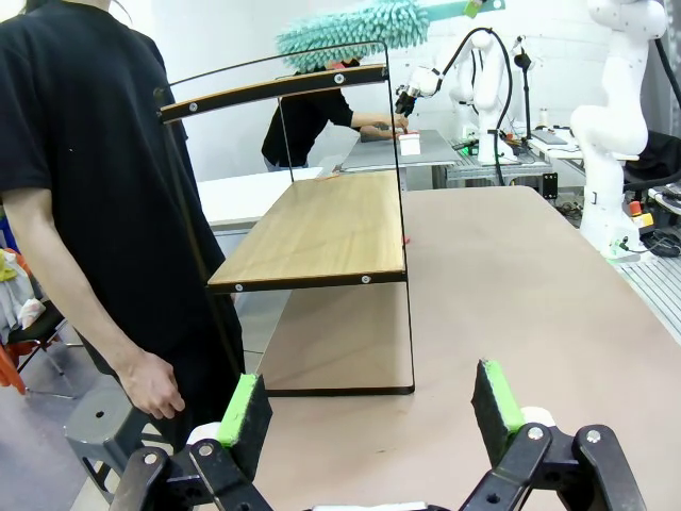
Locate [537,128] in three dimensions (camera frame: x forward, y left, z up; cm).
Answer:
(249.3, -145.6, 98.9)

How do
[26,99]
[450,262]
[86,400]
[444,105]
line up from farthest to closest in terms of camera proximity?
[444,105] > [86,400] > [450,262] > [26,99]

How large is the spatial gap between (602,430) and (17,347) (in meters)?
2.505

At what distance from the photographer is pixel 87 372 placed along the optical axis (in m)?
1.805

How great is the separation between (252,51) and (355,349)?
3310 millimetres

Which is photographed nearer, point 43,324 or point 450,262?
point 450,262

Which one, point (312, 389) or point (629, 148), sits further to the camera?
point (629, 148)

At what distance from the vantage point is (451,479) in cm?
30.9

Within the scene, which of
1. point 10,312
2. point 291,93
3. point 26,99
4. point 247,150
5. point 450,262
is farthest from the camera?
point 247,150

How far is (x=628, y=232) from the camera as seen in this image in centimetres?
84.0

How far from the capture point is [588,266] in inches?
23.84

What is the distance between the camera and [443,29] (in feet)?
9.611

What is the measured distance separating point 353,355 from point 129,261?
34.5 centimetres

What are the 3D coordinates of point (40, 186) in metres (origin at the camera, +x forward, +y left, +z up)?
(0.372, 0.377, 0.094)

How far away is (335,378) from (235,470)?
385 mm

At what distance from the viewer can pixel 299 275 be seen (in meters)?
0.366

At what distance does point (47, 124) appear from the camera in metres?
0.374

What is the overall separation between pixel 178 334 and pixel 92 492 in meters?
1.158

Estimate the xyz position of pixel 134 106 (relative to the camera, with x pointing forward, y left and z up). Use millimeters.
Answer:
(482, 306, 228)

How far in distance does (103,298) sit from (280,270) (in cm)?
30.4

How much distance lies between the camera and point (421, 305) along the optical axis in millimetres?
581

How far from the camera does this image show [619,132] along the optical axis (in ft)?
2.340

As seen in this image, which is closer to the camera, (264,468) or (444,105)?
(264,468)
